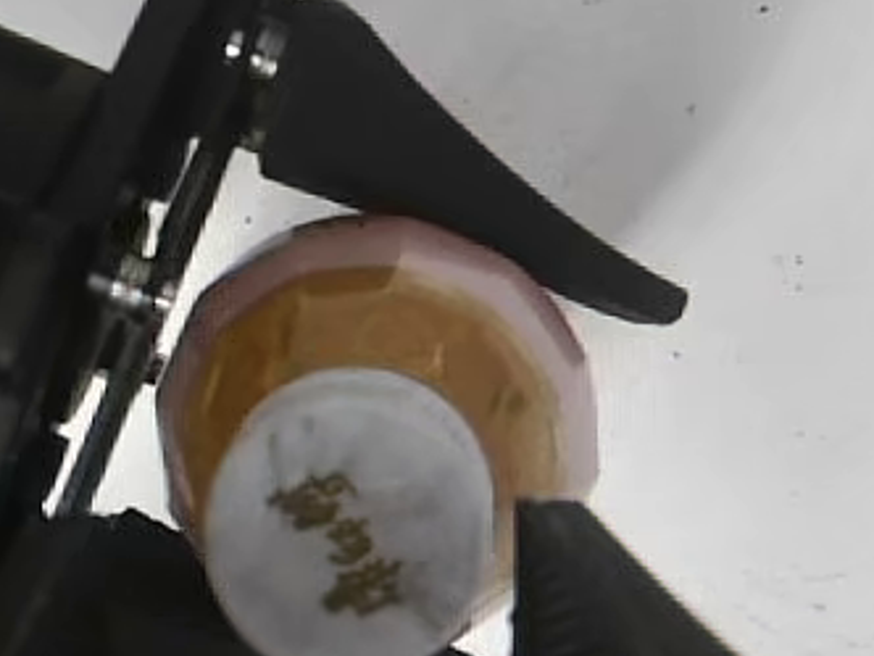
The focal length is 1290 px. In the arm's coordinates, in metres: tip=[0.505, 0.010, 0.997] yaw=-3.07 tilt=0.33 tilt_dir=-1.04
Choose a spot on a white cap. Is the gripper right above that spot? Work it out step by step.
White cap: at (348, 515)
Spot straight below the gripper: (318, 599)
Gap right in the picture: about 0.003 m
Gap up in the picture: about 0.009 m
Picture right, in the arm's axes = (cos(yaw), sin(yaw)) = (cos(-3.07), sin(-3.07)) = (-0.997, -0.072)
Picture up, in the arm's axes = (-sin(yaw), cos(yaw)) = (0.072, -0.997)
Move = gap right * picture right + gap up * picture up = 0.003 * (-0.997, -0.072) + 0.009 * (0.072, -0.997) = (-0.002, -0.009) m
New position = tip + move = (0.505, 0.010) + (-0.002, -0.009) = (0.503, 0.001) m
Length of the move = sqrt((-0.002)^2 + (-0.009)^2) = 0.009 m
Lined up (within 0.02 m)? 0.009 < 0.02, so yes
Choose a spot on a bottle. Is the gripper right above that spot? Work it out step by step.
Bottle: at (377, 383)
Spot straight below the gripper: (318, 599)
Gap right in the picture: about 0.005 m
Gap up in the picture: about 0.021 m
Picture right, in the arm's axes = (cos(yaw), sin(yaw)) = (cos(-3.07), sin(-3.07)) = (-0.997, -0.072)
Picture up, in the arm's axes = (-sin(yaw), cos(yaw)) = (0.072, -0.997)
Move = gap right * picture right + gap up * picture up = 0.005 * (-0.997, -0.072) + 0.021 * (0.072, -0.997) = (-0.003, -0.021) m
New position = tip + move = (0.505, 0.010) + (-0.003, -0.021) = (0.502, -0.011) m
Length of the move = sqrt((-0.003)^2 + (-0.021)^2) = 0.021 m
Lined up (within 0.02 m)? 0.021 >= 0.02, so no
